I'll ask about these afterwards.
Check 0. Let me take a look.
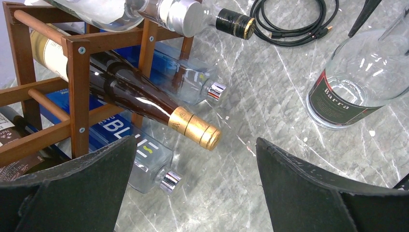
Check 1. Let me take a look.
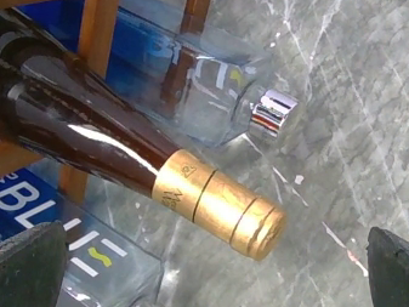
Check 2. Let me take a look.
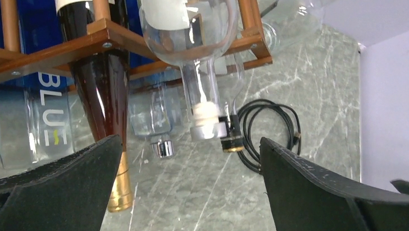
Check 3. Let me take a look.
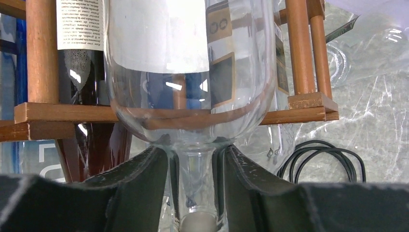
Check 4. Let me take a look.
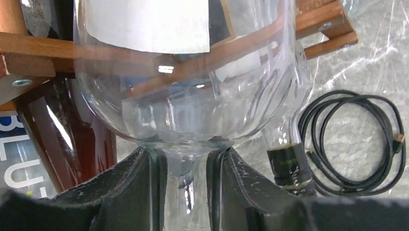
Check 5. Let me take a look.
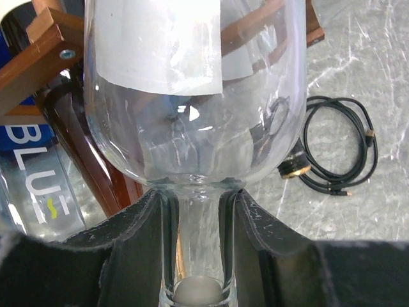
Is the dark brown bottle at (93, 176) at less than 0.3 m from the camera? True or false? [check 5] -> true
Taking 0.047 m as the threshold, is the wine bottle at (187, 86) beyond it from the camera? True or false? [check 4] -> true
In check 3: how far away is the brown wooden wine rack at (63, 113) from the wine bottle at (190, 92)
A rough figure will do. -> About 0.07 m.
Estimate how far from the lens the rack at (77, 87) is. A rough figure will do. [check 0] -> 0.23 m from the camera.
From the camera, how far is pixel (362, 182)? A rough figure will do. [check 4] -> About 0.40 m.
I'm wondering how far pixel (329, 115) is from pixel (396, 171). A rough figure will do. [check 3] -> That's roughly 0.36 m.
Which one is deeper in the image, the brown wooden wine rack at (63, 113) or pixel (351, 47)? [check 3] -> Pixel (351, 47) is farther.
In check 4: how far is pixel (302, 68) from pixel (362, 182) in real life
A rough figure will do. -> About 0.27 m.
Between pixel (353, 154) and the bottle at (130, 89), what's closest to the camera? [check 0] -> It's the bottle at (130, 89).
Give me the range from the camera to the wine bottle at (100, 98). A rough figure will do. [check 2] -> 0.25 m or so.
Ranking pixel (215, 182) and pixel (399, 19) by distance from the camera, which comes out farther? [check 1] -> Pixel (399, 19).
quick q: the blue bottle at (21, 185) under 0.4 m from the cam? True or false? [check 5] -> true
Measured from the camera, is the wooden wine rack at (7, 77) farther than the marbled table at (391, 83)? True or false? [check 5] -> false
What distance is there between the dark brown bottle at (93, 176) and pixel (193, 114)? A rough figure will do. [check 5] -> 0.13 m or so.
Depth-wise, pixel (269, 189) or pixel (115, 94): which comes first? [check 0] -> That's pixel (269, 189).
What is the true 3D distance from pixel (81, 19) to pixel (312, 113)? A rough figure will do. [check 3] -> About 0.17 m apart.
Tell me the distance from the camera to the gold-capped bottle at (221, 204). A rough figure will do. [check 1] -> The camera is 0.25 m from the gold-capped bottle at (221, 204).
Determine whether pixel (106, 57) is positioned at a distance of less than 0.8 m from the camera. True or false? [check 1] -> true
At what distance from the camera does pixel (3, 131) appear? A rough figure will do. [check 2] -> The camera is 0.27 m from pixel (3, 131).
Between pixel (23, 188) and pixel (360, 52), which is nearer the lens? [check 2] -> Pretty sure it's pixel (23, 188).
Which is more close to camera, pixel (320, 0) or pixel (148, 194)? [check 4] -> Pixel (148, 194).
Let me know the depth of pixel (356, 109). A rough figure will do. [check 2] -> Estimated at 0.70 m.
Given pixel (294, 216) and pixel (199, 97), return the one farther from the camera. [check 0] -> It's pixel (199, 97).
